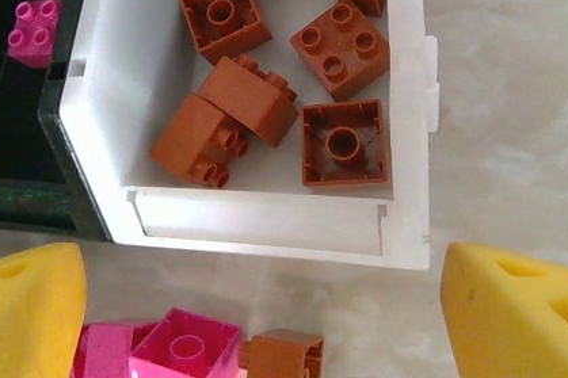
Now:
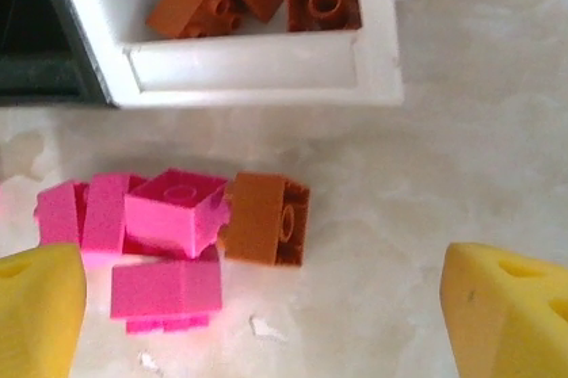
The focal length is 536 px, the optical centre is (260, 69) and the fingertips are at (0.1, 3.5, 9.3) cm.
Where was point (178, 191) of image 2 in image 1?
[184, 344]
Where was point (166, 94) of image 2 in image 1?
[173, 240]
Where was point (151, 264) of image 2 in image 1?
out of view
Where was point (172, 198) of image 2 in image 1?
[180, 357]
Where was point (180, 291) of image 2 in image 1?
out of view
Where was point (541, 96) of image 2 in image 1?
[566, 253]
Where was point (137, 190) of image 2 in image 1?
[141, 346]
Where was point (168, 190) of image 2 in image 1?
[174, 342]
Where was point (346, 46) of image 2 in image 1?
[373, 215]
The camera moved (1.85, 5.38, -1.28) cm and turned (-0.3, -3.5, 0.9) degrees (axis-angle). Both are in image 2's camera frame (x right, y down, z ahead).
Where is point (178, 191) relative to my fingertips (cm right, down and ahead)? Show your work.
In image 1: (184, 344)
Lens distortion: small
Without the rotation = (184, 344) rotated by (0.3, 3.5, -0.9) degrees = (222, 340)
Disparity in y = 340 - 191 = 149 px
Pixels from centre = 340 - 69 = 271 px
Depth = (focal length · move down - pixels from centre · move ahead) / disparity = (536 · 5.38 - 271 · (-1.28)) / 149 = (2883.68 - (-346.88)) / 149 = 3230.56 / 149 = 21.7 cm
Right of the camera = (x - centre x) · depth / focal length = (178 - 260) · 21.7 / 536 = -3.3 cm
Down from the camera = (y - centre y) · depth / focal length = (191 - 69) · 21.7 / 536 = 4.9 cm
Offset = (right, down, depth) - fingertips = (-3.3, 4.9, 21.7) - (0.1, 3.5, 9.3) = (-3.4, 1.4, 12.4) cm
Between the fingers? no
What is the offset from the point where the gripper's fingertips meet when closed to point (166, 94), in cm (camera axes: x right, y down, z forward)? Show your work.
In image 1: (173, 240)
Lens distortion: small
Without the rotation = (173, 240) rotated by (0.3, 3.5, -0.9) degrees = (209, 237)
Disparity in y = 237 - 94 = 143 px
Pixels from centre = 237 - 69 = 168 px
Depth = (focal length · move down - pixels from centre · move ahead) / disparity = (536 · 5.38 - 168 · (-1.28)) / 143 = (2883.68 - (-215.04)) / 143 = 3098.72 / 143 = 21.7 cm
Right of the camera = (x - centre x) · depth / focal length = (166 - 260) · 21.7 / 536 = -3.8 cm
Down from the camera = (y - centre y) · depth / focal length = (94 - 69) · 21.7 / 536 = 1.0 cm
Offset = (right, down, depth) - fingertips = (-3.8, 1.0, 21.7) - (0.1, 3.5, 9.3) = (-3.9, -2.5, 12.4) cm
Between the fingers? no
